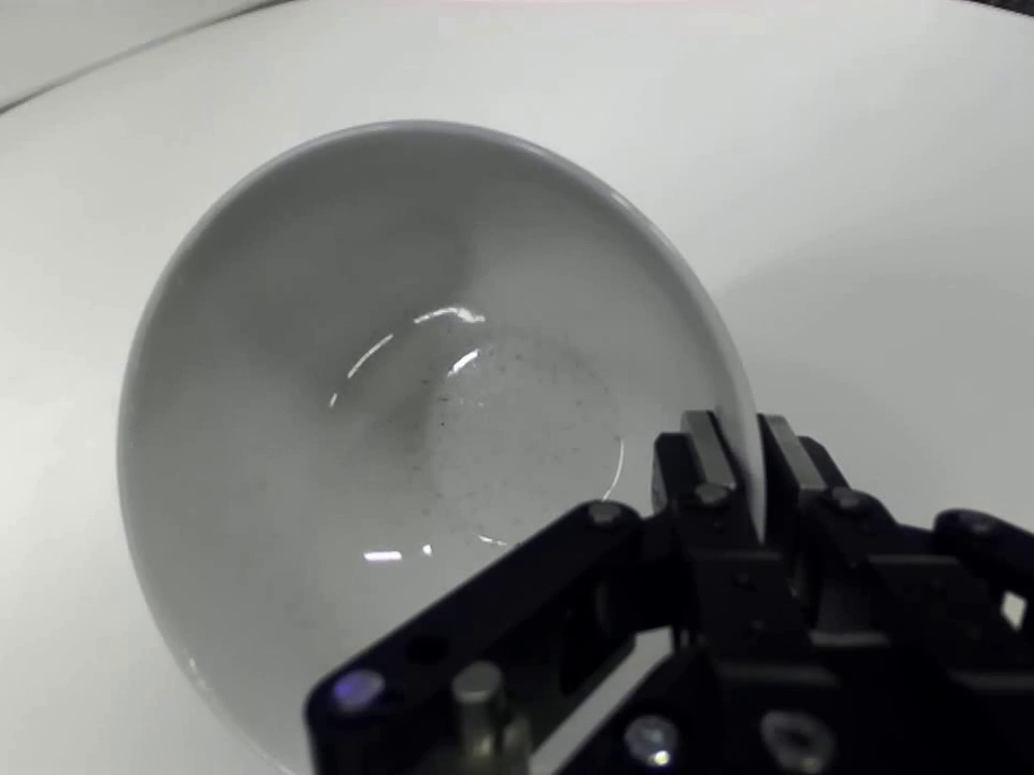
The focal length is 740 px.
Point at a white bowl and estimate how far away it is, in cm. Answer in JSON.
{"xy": [430, 340], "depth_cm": 22.3}
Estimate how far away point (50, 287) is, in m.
0.34
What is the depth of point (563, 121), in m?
0.32
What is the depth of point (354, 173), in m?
0.17
